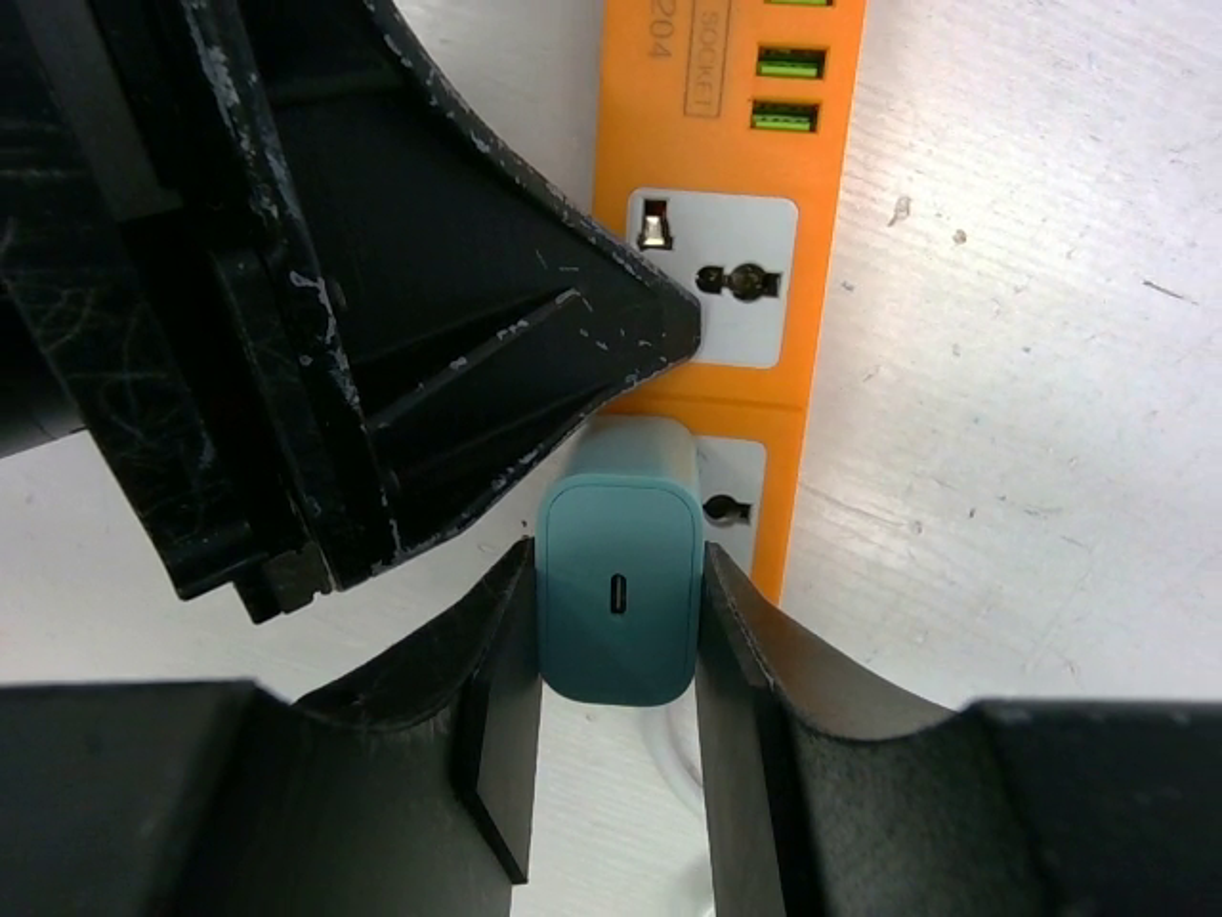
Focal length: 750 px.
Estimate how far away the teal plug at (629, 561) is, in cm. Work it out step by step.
Physical size ≈ 2.7 cm
Endpoints: (537, 561), (701, 561)
Size in the image = 701 − 537 = 164 px
Distance from the camera = focal length × physical size / size in the image = 750 × 2.7 / 164 = 12.3 cm
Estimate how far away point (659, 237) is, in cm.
15.1
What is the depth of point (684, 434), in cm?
15.1
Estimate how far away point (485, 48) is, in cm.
17.3
